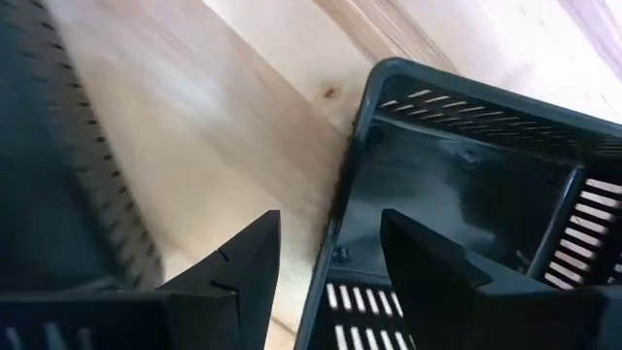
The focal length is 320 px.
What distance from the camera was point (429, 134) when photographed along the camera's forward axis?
0.480ft

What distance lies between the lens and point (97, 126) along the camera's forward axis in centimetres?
13.1

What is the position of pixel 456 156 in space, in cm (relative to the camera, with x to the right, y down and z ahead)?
(7.1, -0.8, 15.1)

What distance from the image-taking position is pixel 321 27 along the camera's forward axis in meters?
0.14

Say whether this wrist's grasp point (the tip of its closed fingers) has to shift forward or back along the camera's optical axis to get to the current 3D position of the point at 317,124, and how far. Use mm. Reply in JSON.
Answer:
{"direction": "forward", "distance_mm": 36}

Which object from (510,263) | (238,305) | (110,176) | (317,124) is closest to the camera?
(238,305)

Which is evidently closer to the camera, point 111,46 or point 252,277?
point 252,277

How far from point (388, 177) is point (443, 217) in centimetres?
3.7

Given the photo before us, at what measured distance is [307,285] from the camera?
0.16m

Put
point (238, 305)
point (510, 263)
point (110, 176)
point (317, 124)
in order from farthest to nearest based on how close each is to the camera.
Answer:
1. point (510, 263)
2. point (317, 124)
3. point (110, 176)
4. point (238, 305)

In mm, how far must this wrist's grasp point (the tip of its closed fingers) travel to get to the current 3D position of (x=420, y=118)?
58

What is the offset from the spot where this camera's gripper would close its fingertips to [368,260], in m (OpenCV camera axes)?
(0.020, 0.025, 0.051)

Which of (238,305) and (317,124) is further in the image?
(317,124)

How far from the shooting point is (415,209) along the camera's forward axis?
0.16 m

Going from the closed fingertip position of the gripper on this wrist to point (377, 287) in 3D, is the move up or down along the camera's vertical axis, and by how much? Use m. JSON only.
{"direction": "down", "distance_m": 0.039}

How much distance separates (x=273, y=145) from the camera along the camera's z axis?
0.476 feet

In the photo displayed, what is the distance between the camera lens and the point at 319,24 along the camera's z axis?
0.442ft

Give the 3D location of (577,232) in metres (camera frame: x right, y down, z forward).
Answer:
(0.134, 0.029, 0.157)

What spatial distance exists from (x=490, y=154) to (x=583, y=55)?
0.06m

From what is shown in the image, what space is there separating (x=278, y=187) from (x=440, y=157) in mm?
78

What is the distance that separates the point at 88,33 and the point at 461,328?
0.16m

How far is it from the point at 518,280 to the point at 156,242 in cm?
14.4

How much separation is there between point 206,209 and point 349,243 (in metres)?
0.07

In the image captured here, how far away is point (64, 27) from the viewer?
12.6 cm

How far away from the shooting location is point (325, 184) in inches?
5.97

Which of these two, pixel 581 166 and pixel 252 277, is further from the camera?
pixel 581 166

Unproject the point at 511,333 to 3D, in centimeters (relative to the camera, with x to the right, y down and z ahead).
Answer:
(3.2, 2.5, 4.9)
